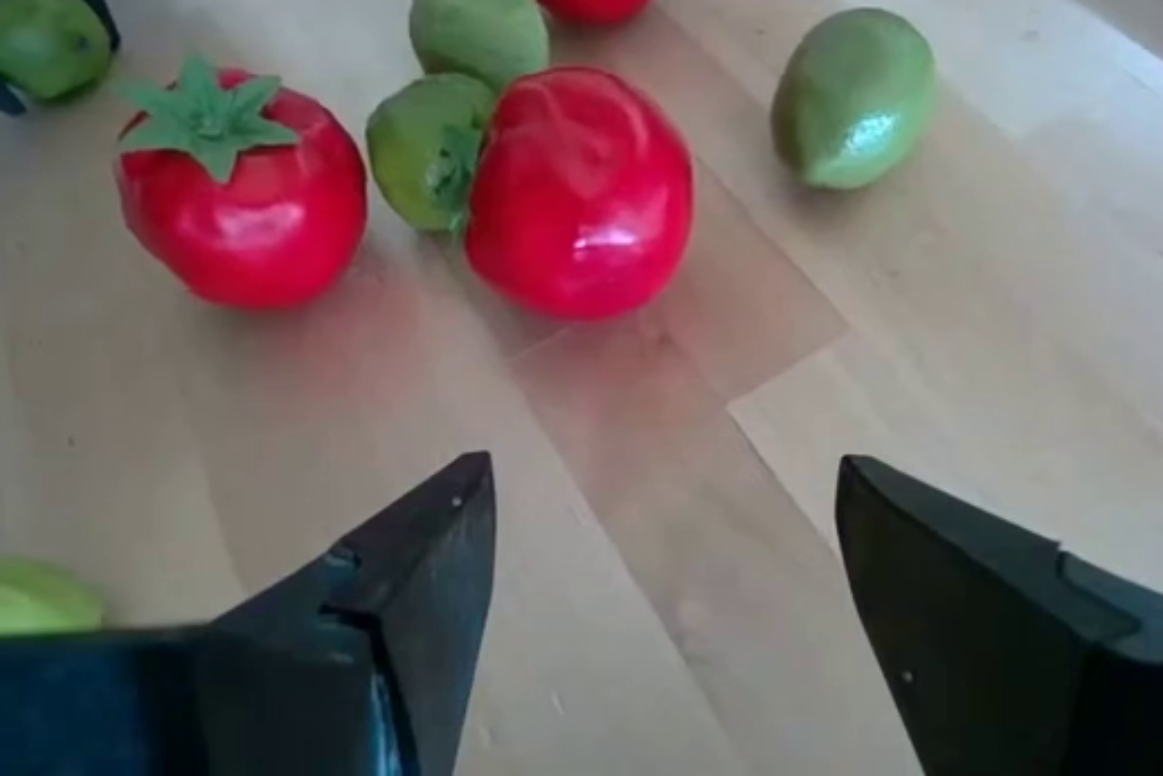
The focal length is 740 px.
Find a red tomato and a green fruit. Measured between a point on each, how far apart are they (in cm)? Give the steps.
Red tomato: pixel (577, 232), depth ~ 18.6 cm
Green fruit: pixel (853, 109), depth ~ 21.8 cm
Offset in the image plane ~ 9.2 cm
Depth offset = 21.8 - 18.6 = 3.2 cm
Distance = sqrt(offset in the image plane**2 + depth offset**2) = sqrt(9.2**2 + 3.2**2) = 9.7 cm
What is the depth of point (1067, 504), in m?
0.191
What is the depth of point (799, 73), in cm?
22.6
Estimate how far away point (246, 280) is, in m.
0.206
